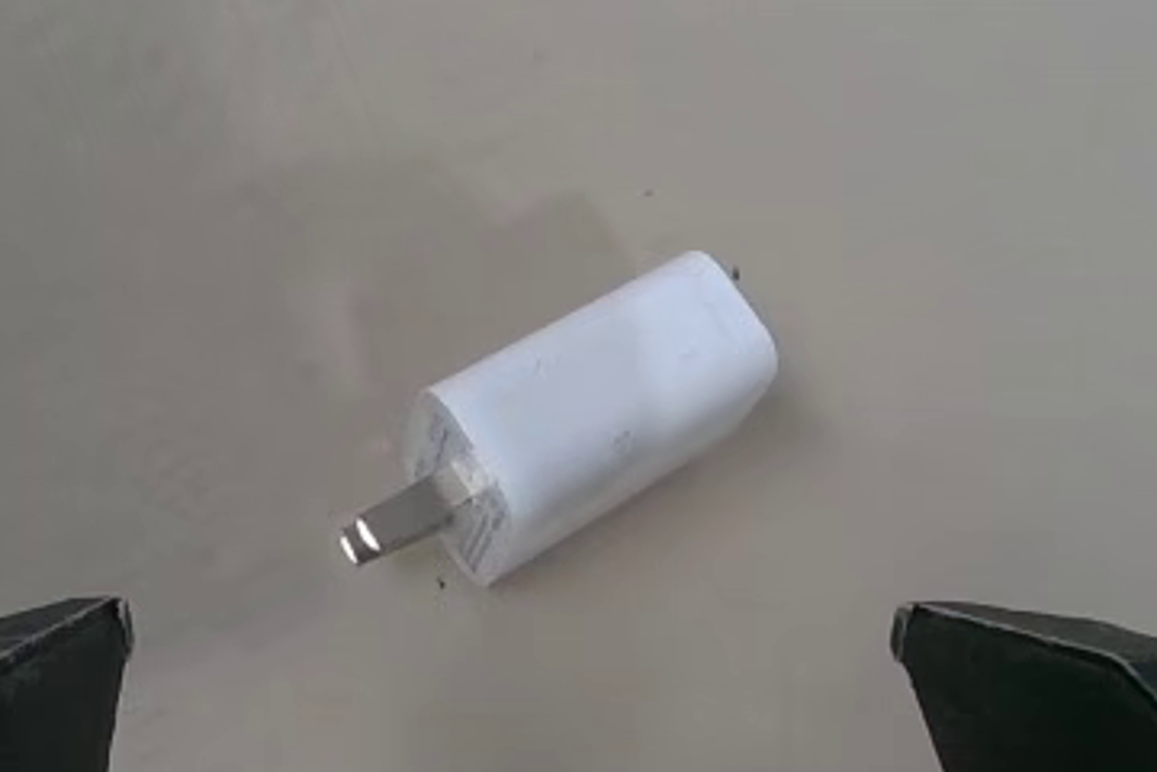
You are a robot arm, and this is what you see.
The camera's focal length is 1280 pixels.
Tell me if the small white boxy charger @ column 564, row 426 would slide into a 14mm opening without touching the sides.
no
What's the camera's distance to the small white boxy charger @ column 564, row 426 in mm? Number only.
172
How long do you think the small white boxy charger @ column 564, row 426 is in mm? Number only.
71
